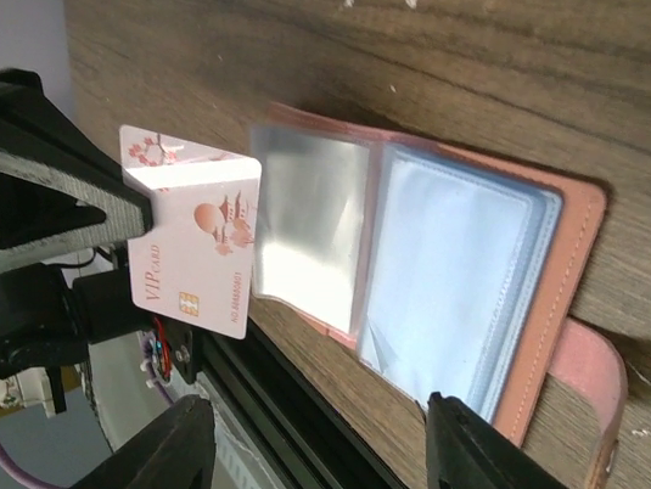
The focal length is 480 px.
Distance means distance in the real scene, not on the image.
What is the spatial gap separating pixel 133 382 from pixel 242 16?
508 millimetres

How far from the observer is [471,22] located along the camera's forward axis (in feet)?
0.504

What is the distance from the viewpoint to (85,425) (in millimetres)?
3149

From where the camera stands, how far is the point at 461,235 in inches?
6.33

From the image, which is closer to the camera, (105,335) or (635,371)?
(635,371)

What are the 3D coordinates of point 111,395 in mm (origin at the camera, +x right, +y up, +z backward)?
(-341, -241, -737)

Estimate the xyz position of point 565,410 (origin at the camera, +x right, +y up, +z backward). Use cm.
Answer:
(7.9, -5.5, -15.6)

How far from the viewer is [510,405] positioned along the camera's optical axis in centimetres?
16.5

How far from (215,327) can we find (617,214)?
153 mm

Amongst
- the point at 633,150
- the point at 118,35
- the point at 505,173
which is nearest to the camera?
the point at 633,150

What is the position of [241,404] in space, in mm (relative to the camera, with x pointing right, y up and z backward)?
(-63, -121, -353)

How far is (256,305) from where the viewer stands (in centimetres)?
30.6

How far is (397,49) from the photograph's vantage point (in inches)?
7.02

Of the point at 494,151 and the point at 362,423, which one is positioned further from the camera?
the point at 362,423

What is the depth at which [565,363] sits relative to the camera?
150 millimetres

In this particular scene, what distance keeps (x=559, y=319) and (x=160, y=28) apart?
315 mm

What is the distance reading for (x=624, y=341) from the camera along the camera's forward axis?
13.7 cm

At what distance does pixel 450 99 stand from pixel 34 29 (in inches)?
22.42

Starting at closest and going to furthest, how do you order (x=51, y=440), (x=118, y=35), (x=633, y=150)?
(x=633, y=150) < (x=118, y=35) < (x=51, y=440)

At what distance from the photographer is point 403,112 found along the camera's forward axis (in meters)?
0.182

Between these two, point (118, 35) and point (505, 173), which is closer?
point (505, 173)

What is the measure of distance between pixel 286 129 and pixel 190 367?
263 millimetres

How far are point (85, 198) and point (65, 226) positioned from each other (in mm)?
21
